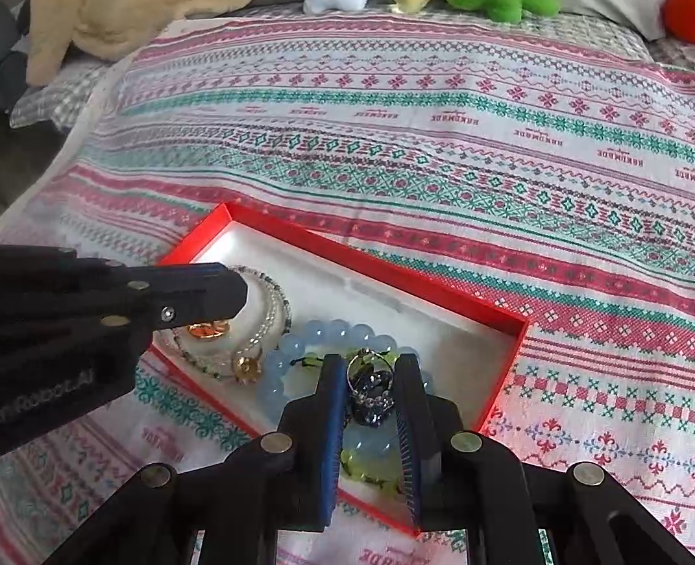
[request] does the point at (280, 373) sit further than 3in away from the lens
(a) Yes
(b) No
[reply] a
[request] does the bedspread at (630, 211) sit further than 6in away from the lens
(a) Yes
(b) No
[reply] a
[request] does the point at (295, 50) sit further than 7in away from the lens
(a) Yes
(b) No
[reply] a
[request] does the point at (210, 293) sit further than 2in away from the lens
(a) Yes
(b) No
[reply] a
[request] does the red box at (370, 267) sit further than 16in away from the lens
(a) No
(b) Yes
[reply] a
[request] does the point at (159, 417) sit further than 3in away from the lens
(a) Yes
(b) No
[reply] a
